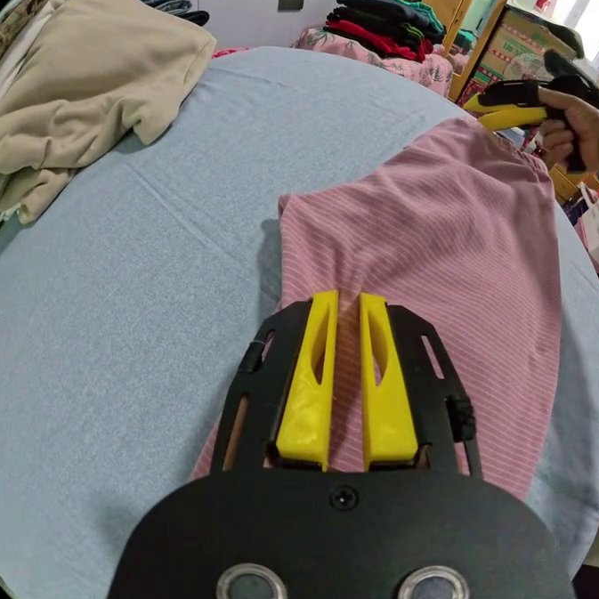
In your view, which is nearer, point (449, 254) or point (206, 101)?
point (449, 254)

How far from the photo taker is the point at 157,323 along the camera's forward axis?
174 mm

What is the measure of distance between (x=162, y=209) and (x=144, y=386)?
0.159 meters

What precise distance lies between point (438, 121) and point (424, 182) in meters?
0.253

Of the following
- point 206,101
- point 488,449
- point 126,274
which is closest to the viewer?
point 488,449

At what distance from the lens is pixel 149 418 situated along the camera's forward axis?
14.6cm

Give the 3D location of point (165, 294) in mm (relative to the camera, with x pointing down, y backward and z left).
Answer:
(-4, -183, 105)

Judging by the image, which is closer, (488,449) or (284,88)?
(488,449)

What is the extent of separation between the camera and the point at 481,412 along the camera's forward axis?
14.1 cm

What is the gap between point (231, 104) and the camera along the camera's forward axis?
309 mm

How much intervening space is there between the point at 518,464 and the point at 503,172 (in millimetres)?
357

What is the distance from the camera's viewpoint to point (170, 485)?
12.8 centimetres

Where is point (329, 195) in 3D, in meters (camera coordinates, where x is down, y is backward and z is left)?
(-0.092, -0.209, -0.025)

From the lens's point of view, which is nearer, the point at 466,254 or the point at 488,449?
the point at 488,449

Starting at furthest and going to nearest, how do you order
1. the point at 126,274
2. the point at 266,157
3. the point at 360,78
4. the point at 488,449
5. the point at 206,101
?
the point at 360,78
the point at 206,101
the point at 266,157
the point at 126,274
the point at 488,449

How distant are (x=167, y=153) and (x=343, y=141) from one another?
21.6 cm

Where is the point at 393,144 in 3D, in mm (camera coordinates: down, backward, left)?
(-209, -282, -119)

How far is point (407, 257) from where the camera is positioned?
188 millimetres

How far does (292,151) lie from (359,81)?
1.035ft

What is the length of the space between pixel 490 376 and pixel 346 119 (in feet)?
1.187

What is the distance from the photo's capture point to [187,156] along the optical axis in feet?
0.829

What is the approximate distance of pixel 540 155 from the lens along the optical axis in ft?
5.279

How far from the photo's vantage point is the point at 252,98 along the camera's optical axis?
31.8cm
